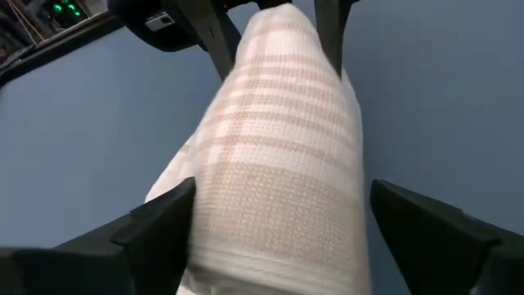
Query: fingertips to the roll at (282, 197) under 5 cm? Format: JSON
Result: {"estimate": true}
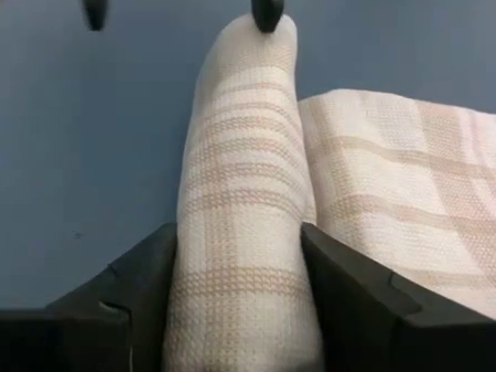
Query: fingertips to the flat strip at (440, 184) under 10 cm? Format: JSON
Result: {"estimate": true}
